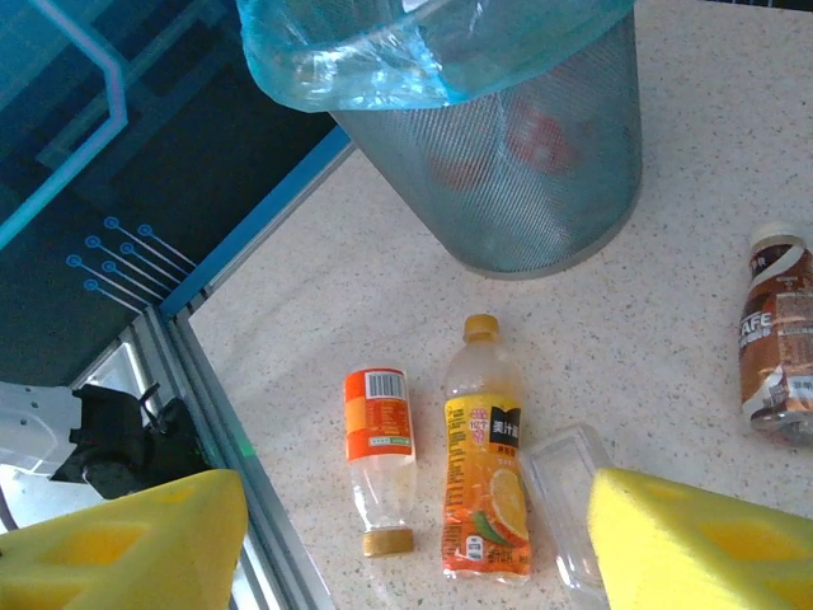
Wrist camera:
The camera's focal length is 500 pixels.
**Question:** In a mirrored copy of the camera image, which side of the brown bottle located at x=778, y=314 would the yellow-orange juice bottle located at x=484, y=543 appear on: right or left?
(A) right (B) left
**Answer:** A

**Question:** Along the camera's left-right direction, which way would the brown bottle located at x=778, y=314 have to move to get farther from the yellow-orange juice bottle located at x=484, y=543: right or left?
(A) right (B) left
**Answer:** A

